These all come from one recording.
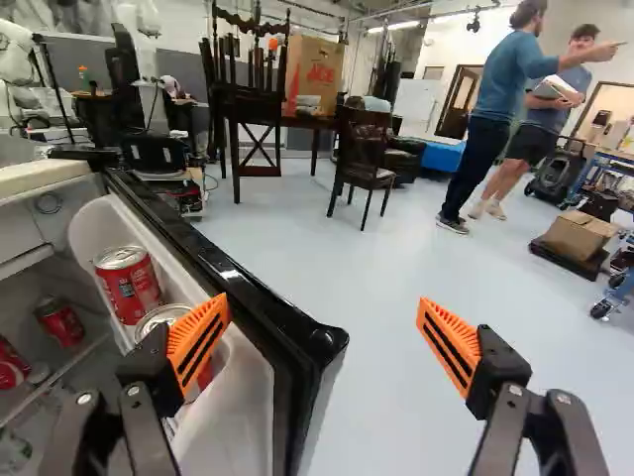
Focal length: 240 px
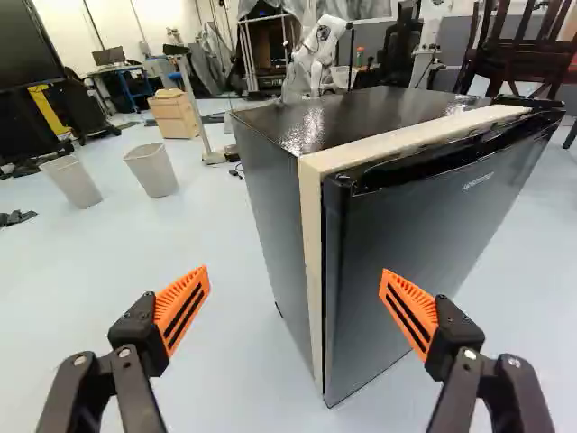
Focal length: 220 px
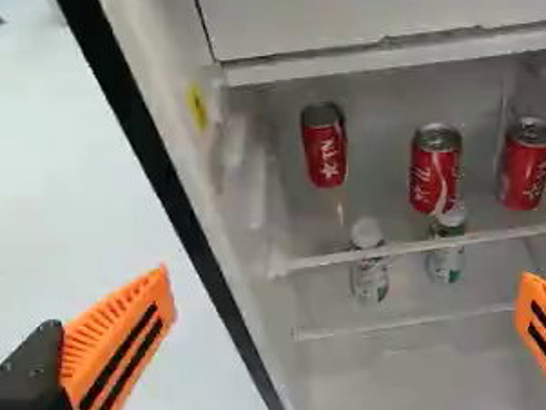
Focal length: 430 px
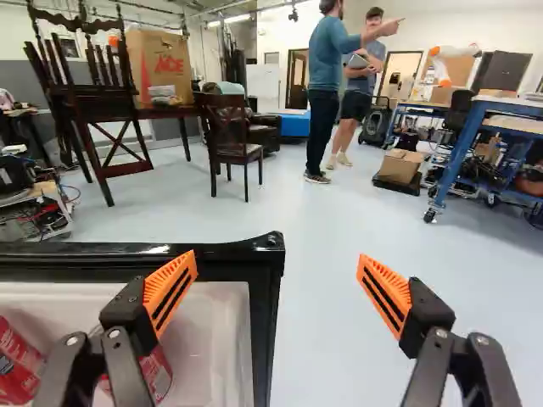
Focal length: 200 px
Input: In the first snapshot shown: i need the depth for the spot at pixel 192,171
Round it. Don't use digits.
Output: one hundred sixty centimetres
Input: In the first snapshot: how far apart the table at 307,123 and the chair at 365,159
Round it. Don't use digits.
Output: sixty-eight centimetres
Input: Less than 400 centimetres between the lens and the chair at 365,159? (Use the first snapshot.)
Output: yes
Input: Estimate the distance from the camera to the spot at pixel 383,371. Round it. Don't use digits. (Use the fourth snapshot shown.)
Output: seventy-nine centimetres
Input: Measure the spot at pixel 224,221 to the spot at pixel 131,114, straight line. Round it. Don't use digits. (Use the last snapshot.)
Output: one hundred twelve centimetres
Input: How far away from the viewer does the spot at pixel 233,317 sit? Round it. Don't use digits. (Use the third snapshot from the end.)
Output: ninety-three centimetres
